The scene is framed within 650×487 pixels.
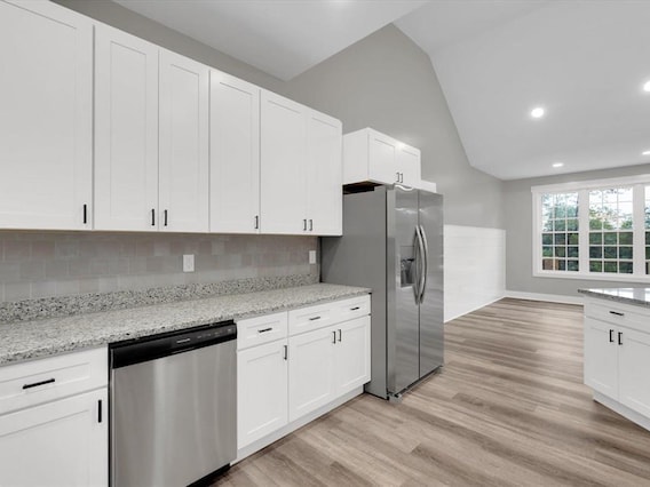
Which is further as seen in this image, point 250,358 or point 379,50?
point 379,50

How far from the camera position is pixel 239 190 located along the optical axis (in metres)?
2.32

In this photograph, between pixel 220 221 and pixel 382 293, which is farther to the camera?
pixel 382 293

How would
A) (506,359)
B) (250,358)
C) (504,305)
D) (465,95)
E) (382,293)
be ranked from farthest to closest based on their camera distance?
(504,305)
(465,95)
(506,359)
(382,293)
(250,358)

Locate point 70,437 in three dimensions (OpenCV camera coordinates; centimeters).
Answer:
(-107, 82, 137)

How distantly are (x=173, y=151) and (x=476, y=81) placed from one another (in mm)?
5124

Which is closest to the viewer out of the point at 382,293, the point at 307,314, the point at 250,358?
the point at 250,358

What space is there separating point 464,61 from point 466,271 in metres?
3.50

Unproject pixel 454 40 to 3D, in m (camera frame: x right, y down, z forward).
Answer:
(1.88, -2.96, 4.97)

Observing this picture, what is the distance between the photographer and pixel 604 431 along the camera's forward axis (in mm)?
2485

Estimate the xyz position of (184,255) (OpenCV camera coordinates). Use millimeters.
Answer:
(-1014, 87, 2383)

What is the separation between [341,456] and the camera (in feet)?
6.99

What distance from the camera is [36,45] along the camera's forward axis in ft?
4.89

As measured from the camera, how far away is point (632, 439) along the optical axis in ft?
7.81

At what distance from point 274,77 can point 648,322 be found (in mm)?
3451

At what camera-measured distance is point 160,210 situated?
6.31 feet

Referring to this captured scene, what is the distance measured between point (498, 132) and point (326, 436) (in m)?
5.82

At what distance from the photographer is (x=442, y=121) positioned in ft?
18.9

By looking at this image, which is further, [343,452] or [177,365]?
[343,452]

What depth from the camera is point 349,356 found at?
278 cm

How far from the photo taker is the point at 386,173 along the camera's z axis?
3358mm

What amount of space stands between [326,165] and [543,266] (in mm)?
6968

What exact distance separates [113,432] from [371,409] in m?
1.91
